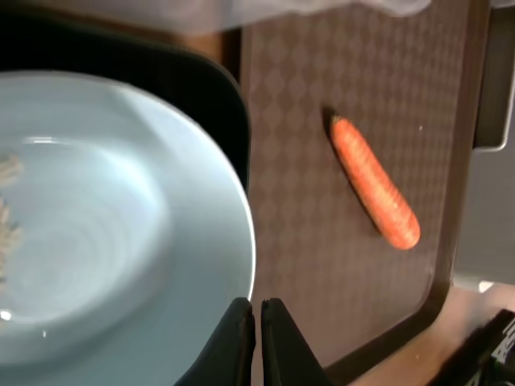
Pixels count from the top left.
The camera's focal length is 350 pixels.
Q: What is the forward (approach-axis) distance from the jaw tips to the carrot (centimetres)? Just the number.
A: 14.3
Q: Does the carrot lie left or right of the jaws?
A: right
